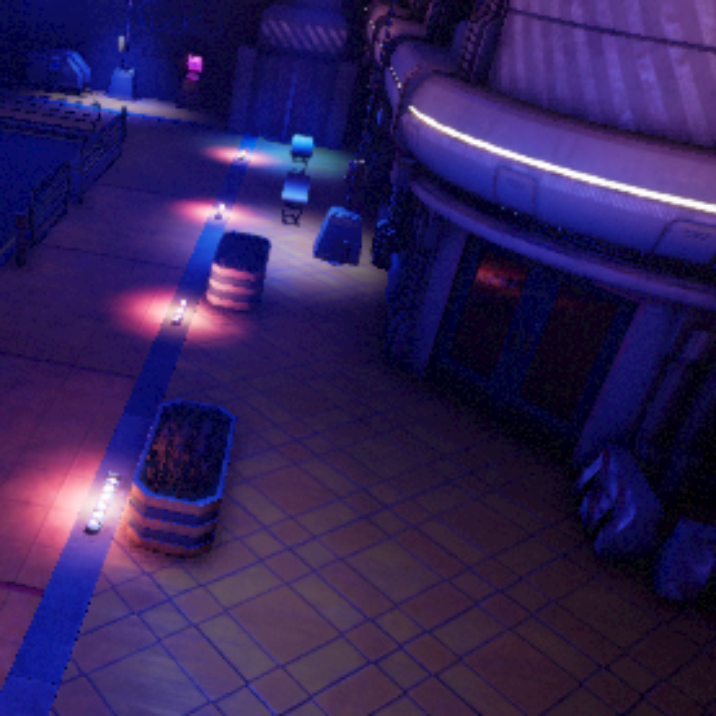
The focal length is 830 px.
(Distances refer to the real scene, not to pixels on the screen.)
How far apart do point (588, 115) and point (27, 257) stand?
412 inches

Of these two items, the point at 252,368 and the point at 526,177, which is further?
the point at 252,368

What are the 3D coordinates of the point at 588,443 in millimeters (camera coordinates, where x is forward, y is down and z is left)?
(12988, 1302, -3155)

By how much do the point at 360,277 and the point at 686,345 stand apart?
826cm

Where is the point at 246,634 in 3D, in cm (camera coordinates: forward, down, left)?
(842, 291, 118)

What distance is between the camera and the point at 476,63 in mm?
12963

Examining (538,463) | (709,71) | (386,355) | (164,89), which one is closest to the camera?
(709,71)

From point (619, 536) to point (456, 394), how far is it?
13.3 ft

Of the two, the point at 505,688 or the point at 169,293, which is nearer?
the point at 505,688

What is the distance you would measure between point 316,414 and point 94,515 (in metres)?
4.42

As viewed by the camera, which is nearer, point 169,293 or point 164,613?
point 164,613

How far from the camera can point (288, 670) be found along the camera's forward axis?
813cm

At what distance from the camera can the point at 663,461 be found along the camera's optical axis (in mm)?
12613

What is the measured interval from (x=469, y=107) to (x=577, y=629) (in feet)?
22.2

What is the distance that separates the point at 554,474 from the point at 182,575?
6.21 meters

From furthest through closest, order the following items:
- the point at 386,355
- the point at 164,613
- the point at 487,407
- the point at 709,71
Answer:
the point at 386,355
the point at 487,407
the point at 709,71
the point at 164,613

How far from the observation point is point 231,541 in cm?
969

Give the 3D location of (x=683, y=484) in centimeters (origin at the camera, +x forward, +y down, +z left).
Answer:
(1267, 183, -431)

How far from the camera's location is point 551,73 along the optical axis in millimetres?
11841

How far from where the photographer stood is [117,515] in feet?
31.3

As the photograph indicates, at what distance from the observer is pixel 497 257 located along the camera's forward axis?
13613mm

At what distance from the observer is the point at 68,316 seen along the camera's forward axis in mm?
14023

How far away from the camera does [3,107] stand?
25.4m
